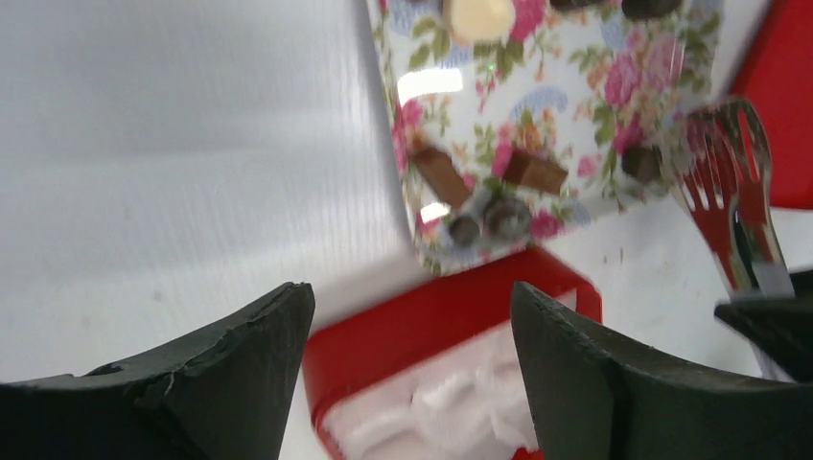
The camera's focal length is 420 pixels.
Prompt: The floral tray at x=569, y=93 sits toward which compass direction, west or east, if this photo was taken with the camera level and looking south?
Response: West.

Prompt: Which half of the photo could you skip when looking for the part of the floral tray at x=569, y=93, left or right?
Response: Left.

